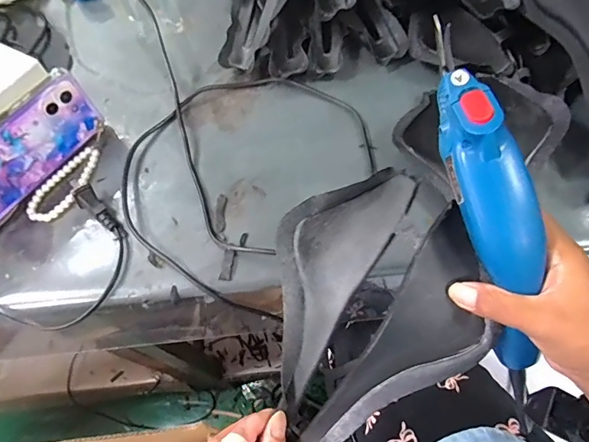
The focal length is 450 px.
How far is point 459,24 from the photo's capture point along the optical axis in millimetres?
504

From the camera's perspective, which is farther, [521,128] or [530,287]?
[521,128]

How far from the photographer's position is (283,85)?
52.8 cm

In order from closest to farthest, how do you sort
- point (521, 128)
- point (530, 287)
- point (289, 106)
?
point (530, 287) → point (521, 128) → point (289, 106)

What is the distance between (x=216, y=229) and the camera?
0.452 metres

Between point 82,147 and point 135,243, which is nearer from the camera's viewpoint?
point 135,243

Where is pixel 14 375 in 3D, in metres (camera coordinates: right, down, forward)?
(-0.651, 0.365, 1.070)

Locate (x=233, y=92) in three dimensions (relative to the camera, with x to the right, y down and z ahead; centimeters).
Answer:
(-6.6, -14.3, 53.6)

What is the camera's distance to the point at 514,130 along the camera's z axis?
1.373 ft

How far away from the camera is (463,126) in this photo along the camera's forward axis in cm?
25.2

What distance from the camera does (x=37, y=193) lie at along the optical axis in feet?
1.634

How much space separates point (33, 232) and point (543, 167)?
0.512 metres

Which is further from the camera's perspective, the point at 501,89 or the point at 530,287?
the point at 501,89

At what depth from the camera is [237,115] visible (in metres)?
0.518

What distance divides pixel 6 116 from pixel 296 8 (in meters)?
0.317

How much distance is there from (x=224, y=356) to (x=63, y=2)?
734 millimetres

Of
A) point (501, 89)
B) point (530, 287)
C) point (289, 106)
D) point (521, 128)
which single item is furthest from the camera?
point (289, 106)

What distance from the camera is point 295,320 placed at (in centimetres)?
32.0

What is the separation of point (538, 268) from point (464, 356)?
7.4cm

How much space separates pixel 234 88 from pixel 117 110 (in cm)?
25.1

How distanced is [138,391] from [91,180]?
0.711 m

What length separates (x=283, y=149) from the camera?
1.602 ft

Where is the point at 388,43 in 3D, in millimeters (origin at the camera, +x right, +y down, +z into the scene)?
(108, -197, 523)
